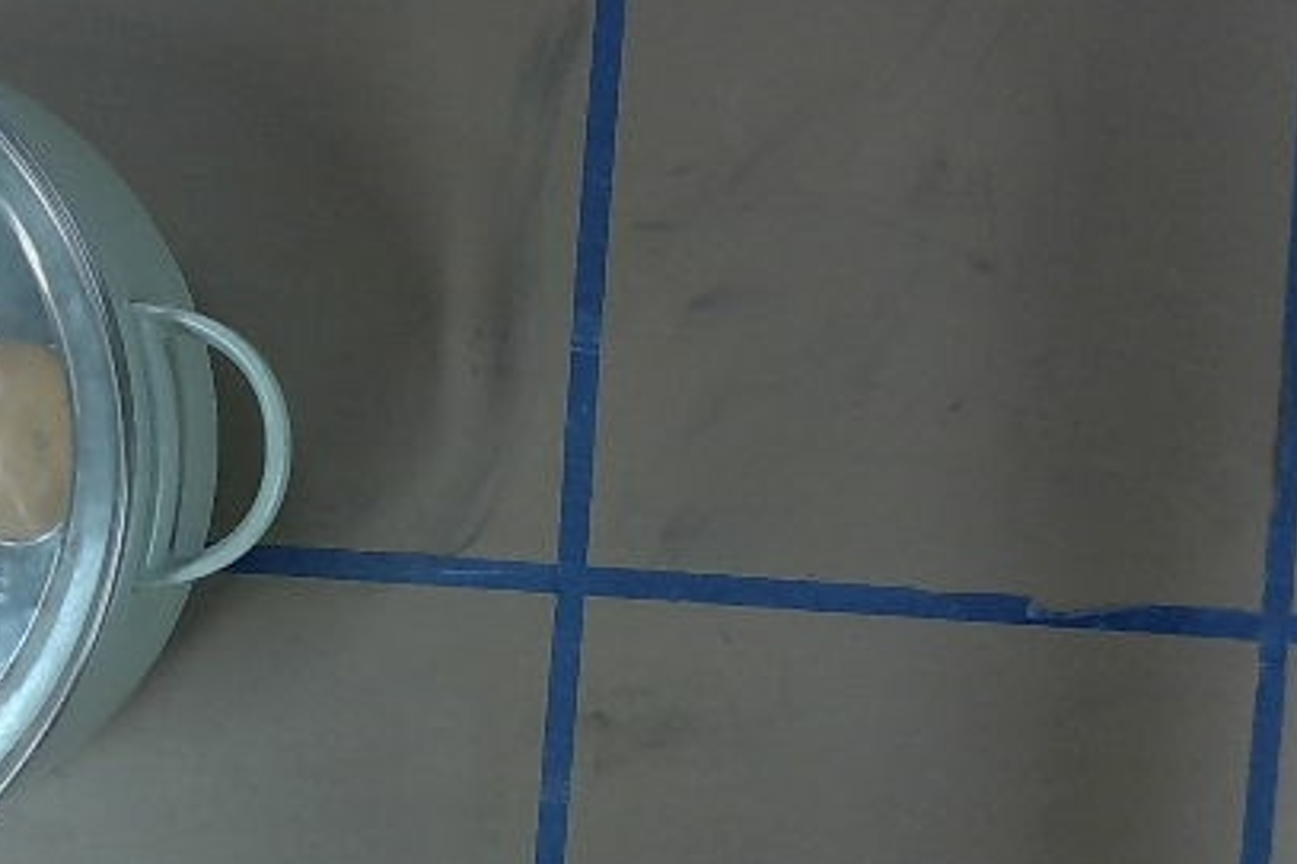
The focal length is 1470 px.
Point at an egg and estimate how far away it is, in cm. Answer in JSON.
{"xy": [7, 428], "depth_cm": 41.2}
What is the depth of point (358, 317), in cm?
49.1
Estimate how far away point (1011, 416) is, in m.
0.493
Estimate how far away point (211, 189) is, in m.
0.490
